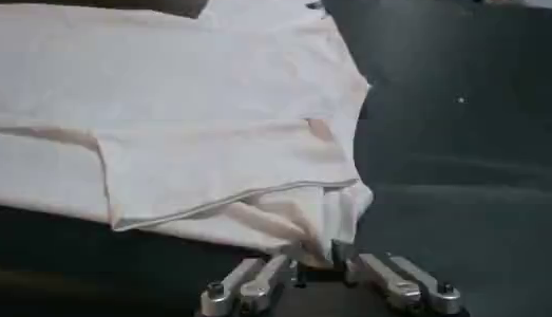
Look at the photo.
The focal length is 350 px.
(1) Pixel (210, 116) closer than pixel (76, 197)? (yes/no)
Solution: No.
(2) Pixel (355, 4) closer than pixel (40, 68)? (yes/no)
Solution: No.
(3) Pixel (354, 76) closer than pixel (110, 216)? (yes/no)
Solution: No.
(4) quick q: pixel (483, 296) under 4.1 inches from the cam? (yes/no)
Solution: No.
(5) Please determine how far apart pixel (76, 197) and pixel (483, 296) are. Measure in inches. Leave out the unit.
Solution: 11.9
